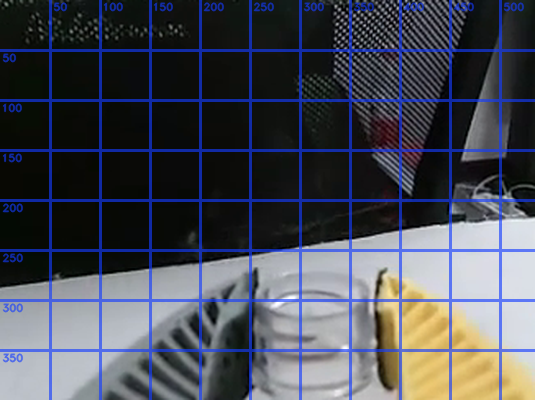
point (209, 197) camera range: 0.574 meters
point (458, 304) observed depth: 0.373 meters
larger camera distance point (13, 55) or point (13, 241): point (13, 241)
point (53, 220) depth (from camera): 0.564 meters
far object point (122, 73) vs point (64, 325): point (122, 73)
